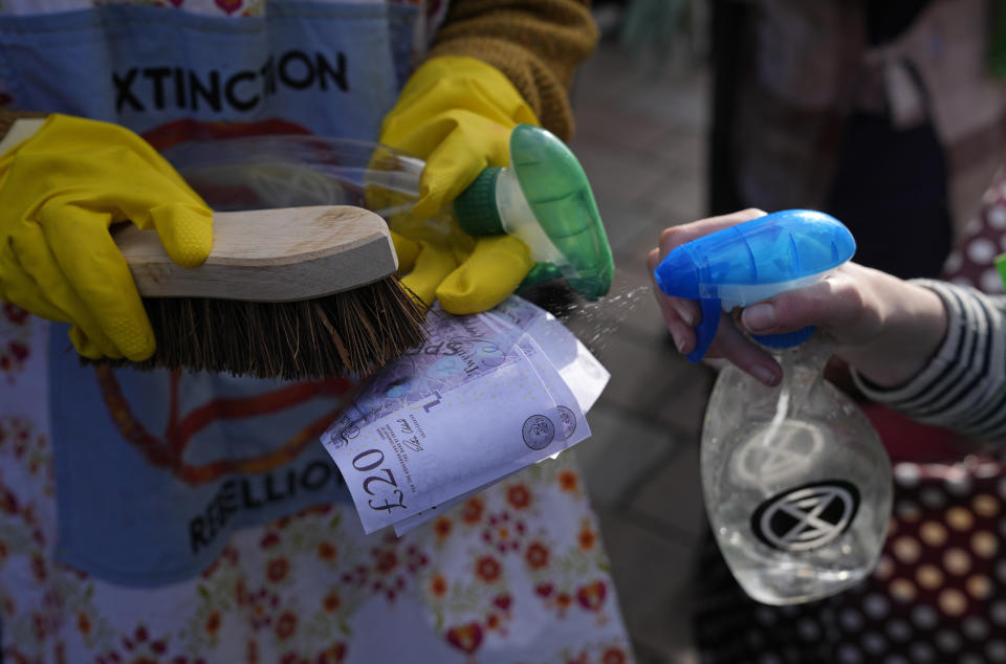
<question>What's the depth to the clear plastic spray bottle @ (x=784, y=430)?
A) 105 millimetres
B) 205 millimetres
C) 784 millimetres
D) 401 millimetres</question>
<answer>C</answer>
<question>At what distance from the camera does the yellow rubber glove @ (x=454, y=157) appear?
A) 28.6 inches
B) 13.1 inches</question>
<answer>A</answer>
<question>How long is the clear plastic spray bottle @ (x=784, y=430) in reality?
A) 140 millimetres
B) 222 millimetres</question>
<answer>B</answer>
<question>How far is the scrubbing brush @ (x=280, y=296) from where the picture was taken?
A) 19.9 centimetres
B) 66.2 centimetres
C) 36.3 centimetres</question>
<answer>B</answer>
